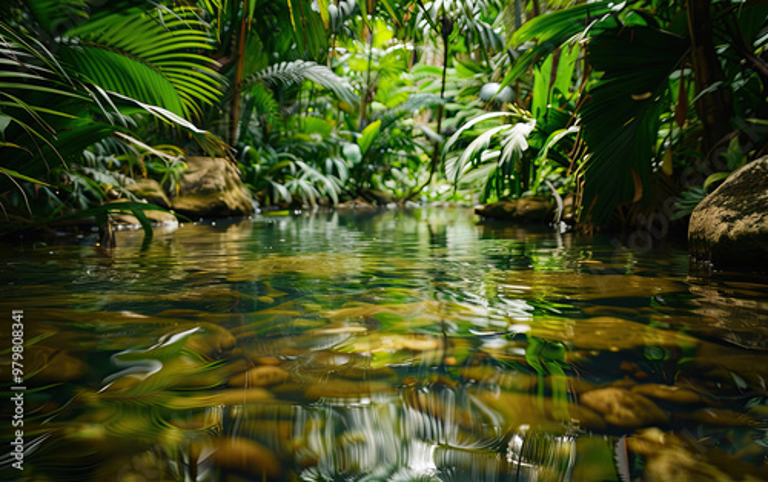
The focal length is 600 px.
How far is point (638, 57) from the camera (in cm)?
232.9
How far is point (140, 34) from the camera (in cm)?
253.4
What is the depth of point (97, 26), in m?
2.406
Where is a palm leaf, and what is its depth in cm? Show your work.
Position in the image: (625, 114)
Endpoints: (601, 223), (644, 26)
Size in the image = √((644 - 601)² + (223 - 26)²) = 202 px
Actual size ≈ 77.9 cm
Depth = focal length · actual size / size in the image = 600 · 77.9 / 202 = 231.4 cm
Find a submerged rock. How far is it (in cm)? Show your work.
Position in the image: (624, 407)
Endpoints: (581, 396), (667, 419)
Size in the image = √((667 - 581)² + (419 - 396)²) = 89 px
Actual size ≈ 14.2 cm
Depth = focal length · actual size / size in the image = 600 · 14.2 / 89 = 95.7 cm
